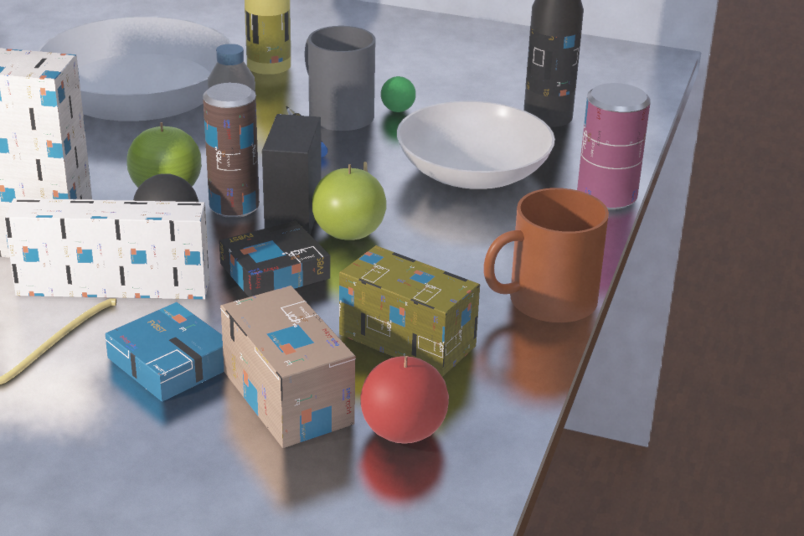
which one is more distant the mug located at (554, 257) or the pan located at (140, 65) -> pan
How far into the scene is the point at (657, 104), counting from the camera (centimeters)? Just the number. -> 170
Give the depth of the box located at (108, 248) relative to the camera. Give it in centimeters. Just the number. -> 128
